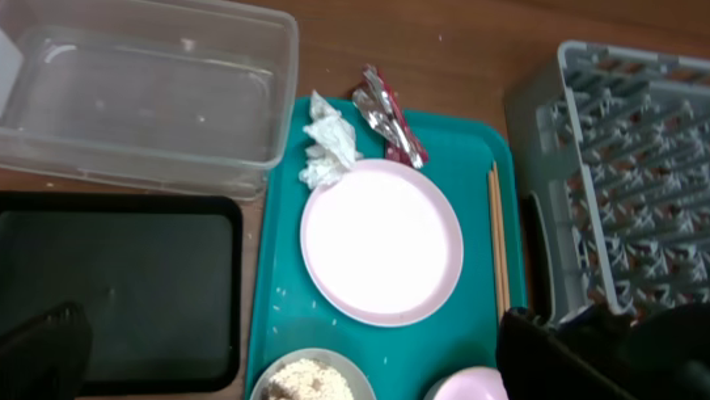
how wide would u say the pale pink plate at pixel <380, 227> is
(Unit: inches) Approximately 7.2in.
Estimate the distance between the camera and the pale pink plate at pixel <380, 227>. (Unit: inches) Approximately 19.4in.
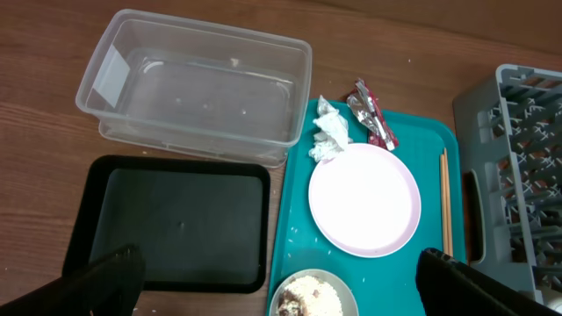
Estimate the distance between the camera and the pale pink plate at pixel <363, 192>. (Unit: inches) Approximately 18.9in.
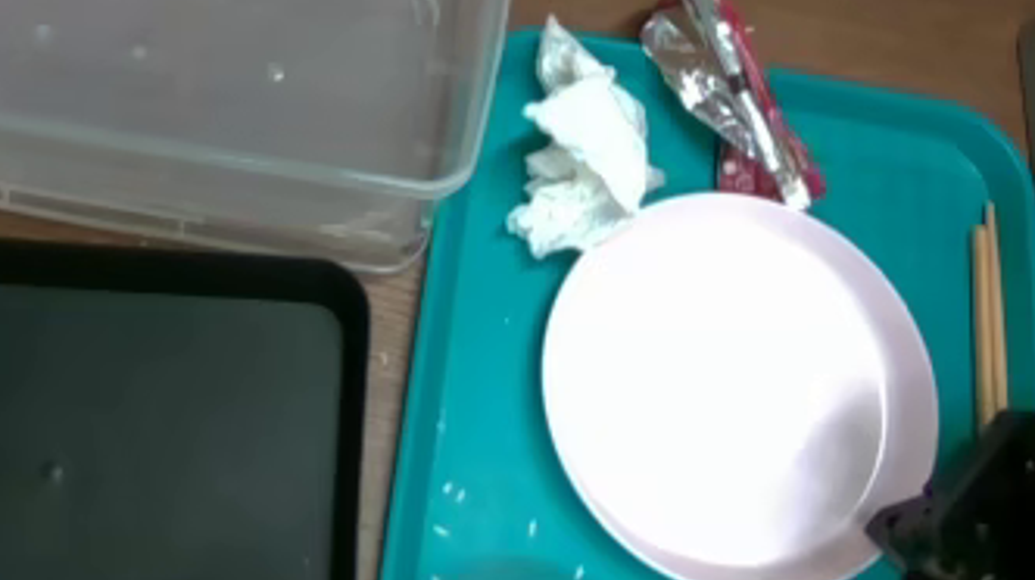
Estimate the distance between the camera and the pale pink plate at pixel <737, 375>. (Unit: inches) Approximately 18.9in.
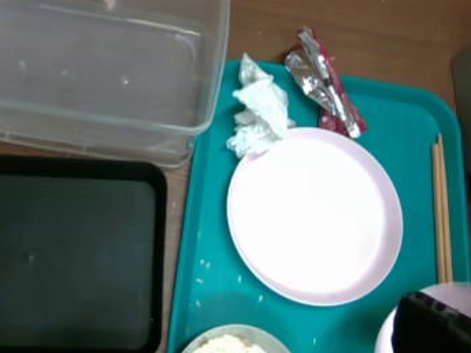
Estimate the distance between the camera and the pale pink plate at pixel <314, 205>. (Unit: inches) Approximately 18.9in.
